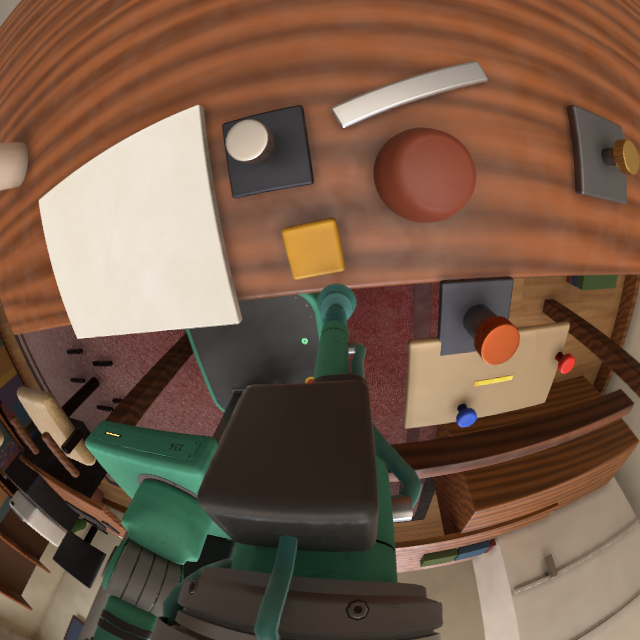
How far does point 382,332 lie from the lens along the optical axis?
1.095 meters

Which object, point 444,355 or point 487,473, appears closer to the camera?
point 444,355

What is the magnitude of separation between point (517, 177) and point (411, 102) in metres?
0.133

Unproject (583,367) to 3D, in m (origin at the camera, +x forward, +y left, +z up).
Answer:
(1.118, -1.614, -0.291)

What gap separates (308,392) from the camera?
61mm

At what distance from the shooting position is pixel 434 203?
18.5 centimetres

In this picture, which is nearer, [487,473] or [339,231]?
[339,231]

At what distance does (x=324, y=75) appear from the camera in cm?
18.7

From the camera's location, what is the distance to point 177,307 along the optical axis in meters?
0.289

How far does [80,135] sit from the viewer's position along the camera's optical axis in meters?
0.208

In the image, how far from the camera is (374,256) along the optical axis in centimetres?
26.1

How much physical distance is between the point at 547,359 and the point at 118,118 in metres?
0.630

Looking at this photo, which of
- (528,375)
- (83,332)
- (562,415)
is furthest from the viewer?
(562,415)

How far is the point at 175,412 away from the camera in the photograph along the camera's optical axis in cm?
142.7

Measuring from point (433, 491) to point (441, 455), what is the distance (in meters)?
1.527

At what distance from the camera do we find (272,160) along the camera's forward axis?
0.219 metres

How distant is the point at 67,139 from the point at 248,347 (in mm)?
783

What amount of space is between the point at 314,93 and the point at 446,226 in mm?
182

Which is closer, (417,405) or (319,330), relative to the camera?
(417,405)

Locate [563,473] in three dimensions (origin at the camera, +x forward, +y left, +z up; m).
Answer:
(0.693, -1.011, -0.638)

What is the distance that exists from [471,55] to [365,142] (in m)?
0.166

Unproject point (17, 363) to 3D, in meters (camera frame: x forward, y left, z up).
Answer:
(1.627, 3.245, -0.467)

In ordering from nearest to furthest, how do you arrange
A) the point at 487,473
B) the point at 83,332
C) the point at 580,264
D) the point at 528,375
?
the point at 580,264, the point at 528,375, the point at 83,332, the point at 487,473
